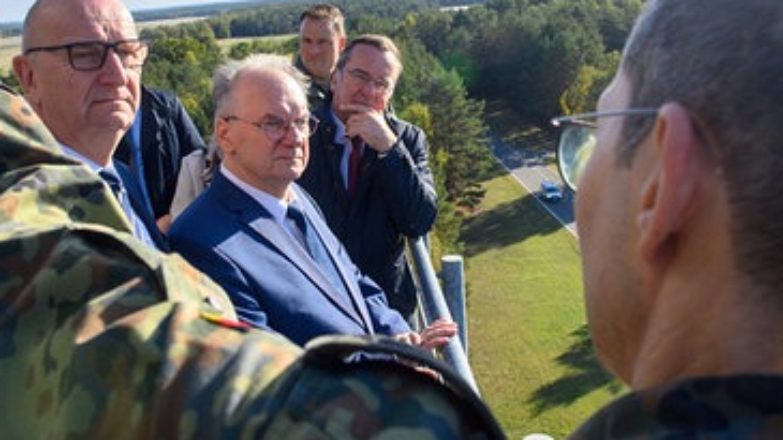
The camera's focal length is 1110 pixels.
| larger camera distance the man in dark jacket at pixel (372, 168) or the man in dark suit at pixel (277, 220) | man in dark jacket |
